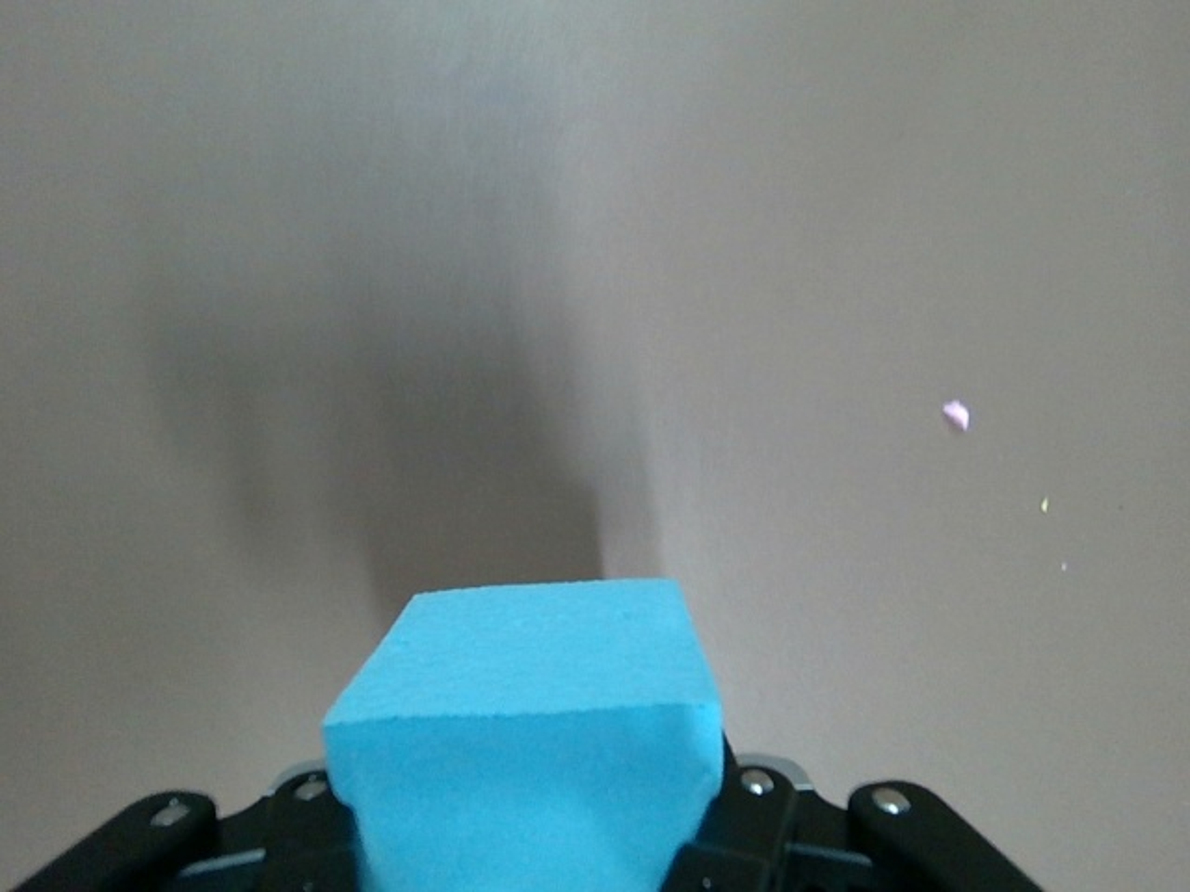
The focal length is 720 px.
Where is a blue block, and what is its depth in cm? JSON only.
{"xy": [527, 734], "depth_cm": 10.4}
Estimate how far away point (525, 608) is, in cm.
14.9
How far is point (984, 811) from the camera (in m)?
0.248
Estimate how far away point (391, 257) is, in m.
0.228
